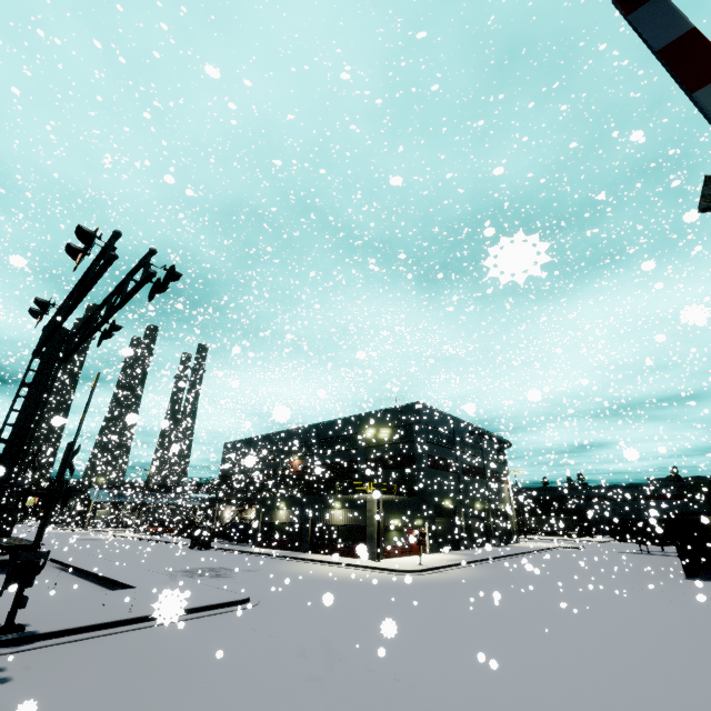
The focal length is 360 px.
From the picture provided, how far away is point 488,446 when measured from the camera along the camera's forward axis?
51.5 metres

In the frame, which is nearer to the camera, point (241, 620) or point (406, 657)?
point (406, 657)

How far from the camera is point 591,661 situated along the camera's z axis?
30.3ft

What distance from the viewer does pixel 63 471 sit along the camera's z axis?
1124cm

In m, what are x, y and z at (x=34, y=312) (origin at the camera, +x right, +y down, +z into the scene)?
(-9.50, -1.27, 10.54)

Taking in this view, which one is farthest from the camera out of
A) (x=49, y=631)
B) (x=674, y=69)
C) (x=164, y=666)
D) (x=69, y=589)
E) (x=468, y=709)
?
(x=69, y=589)

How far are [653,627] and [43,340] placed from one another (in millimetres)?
22515

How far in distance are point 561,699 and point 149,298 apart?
506 inches

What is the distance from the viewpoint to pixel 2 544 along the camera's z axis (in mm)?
22500

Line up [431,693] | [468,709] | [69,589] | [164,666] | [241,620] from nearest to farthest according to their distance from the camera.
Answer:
[468,709], [431,693], [164,666], [241,620], [69,589]

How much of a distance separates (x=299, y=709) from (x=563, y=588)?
1850cm

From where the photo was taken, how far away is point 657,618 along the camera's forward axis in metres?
13.5

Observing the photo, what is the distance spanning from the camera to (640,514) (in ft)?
258

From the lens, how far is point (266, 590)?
57.2ft

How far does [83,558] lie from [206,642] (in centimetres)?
2369

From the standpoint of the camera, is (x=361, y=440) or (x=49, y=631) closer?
(x=49, y=631)

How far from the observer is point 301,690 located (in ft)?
24.5

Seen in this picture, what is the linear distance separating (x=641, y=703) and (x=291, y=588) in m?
14.9

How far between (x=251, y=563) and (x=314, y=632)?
60.7 ft

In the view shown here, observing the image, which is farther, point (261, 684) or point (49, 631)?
point (49, 631)

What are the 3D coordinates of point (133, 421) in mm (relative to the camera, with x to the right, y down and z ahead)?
(-2545, 759, 4082)

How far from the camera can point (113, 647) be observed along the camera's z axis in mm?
9727

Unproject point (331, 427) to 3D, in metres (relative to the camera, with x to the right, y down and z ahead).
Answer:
(-3.20, 9.61, 47.69)
